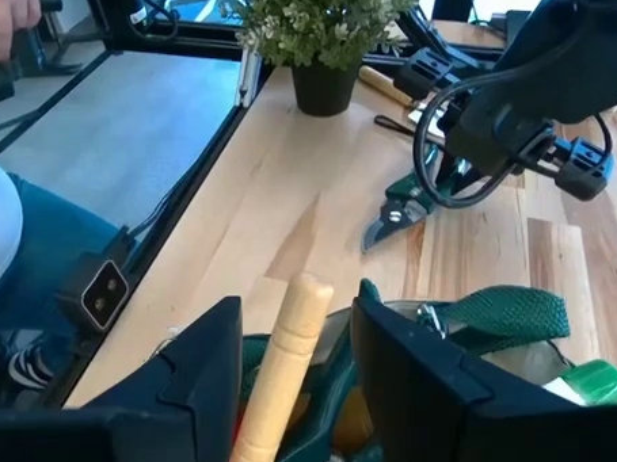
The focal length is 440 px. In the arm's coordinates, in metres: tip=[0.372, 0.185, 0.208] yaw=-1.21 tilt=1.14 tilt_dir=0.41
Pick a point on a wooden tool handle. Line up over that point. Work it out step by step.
Wooden tool handle: at (282, 359)
Going straight down, the gripper lands at: (314, 447)
Error right in the picture ≈ -0.008 m
Error up in the picture ≈ 0.009 m
Picture right, in the arm's axes = (cos(yaw), sin(yaw)) = (cos(-1.21), sin(-1.21)) = (0.353, -0.936)
Picture up, in the arm's axes = (-sin(yaw), cos(yaw)) = (0.936, 0.353)
Move = error right × picture right + error up × picture up = -0.008 × (0.353, -0.936) + 0.009 × (0.936, 0.353) = (0.006, 0.011) m
Target = tip + move = (0.372, 0.185) + (0.006, 0.011) = (0.378, 0.196) m
Distance to move = √(0.006² + 0.011²) = 0.013 m
Lined up to begin with (within 0.02 m)? 0.013 < 0.02, so yes
